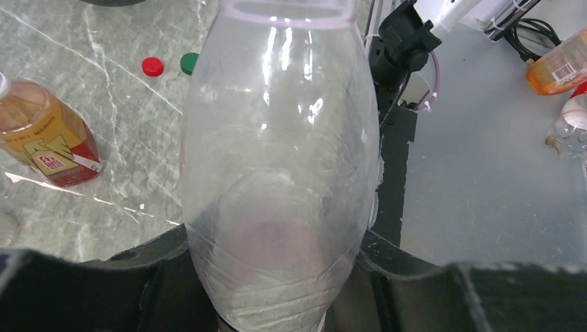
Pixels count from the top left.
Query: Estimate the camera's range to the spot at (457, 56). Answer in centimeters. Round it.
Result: 65 cm
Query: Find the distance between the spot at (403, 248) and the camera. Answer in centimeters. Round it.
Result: 46 cm
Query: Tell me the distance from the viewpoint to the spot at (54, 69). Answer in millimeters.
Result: 451 mm
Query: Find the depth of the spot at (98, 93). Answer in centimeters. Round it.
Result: 45 cm
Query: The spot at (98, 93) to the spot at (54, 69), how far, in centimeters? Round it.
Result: 8 cm
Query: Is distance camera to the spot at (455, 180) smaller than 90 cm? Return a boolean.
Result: true
